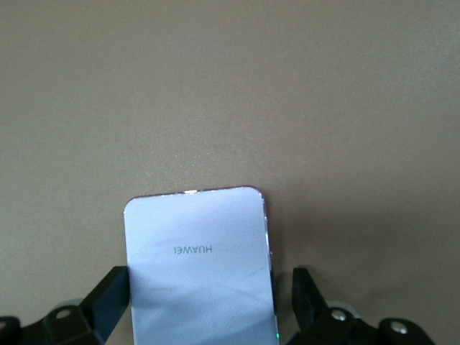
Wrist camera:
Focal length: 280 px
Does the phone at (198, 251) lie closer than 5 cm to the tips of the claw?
yes
